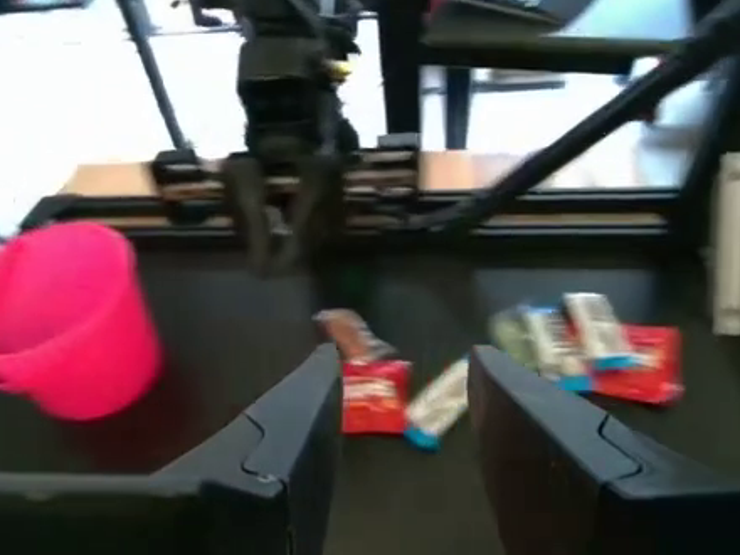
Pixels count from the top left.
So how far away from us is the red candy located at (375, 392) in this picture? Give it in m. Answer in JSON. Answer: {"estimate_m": 0.441}
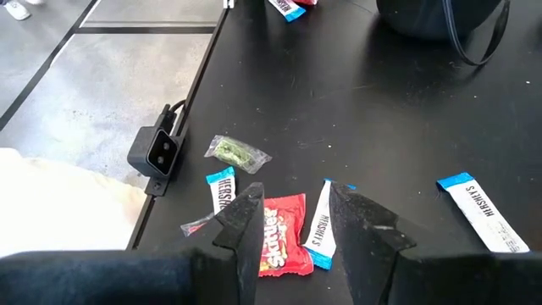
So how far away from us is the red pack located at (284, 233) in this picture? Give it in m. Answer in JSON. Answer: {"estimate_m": 0.266}
